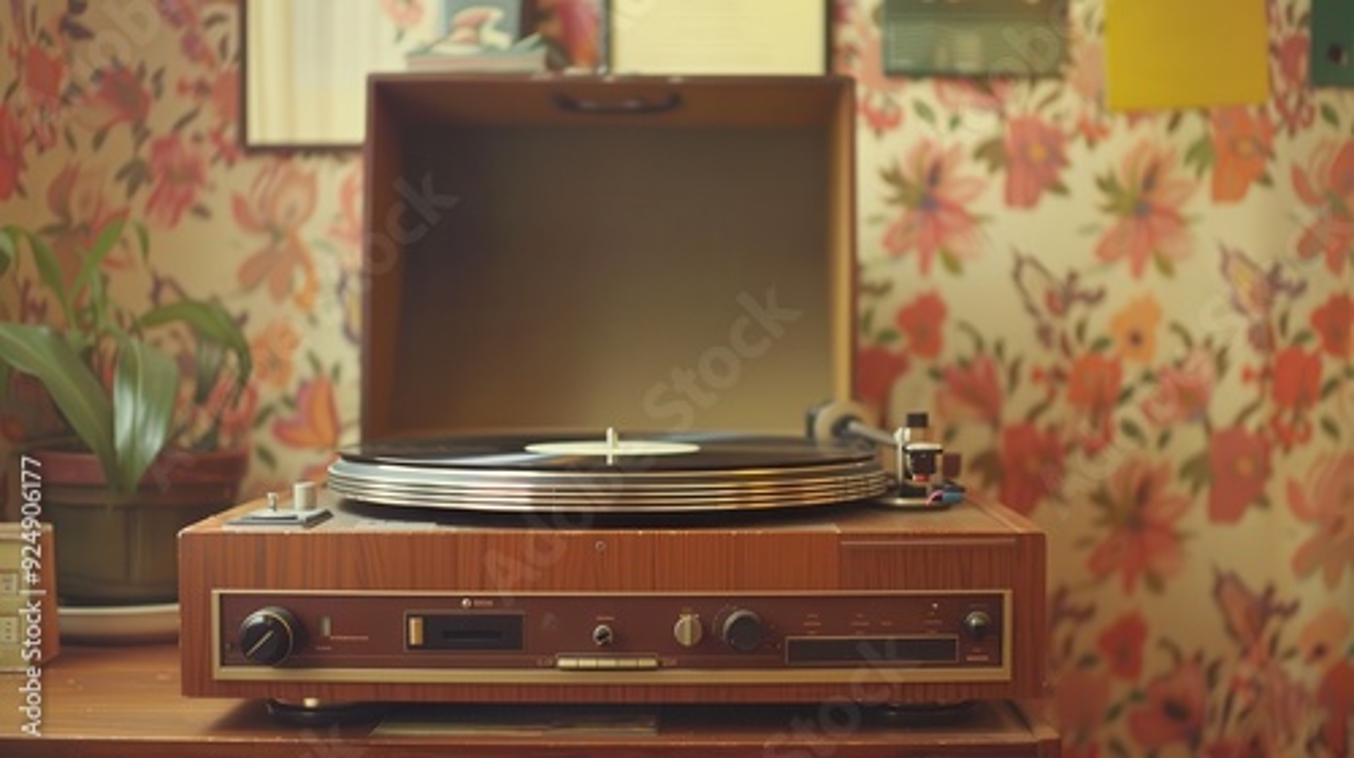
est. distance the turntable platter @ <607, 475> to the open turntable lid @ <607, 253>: 36.5 cm.
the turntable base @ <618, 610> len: 43.7 cm.
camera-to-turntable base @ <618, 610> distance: 95.3 cm.
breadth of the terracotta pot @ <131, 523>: 13.5 cm.
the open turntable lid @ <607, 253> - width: 33.7 cm.
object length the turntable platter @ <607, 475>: 29.5 cm.
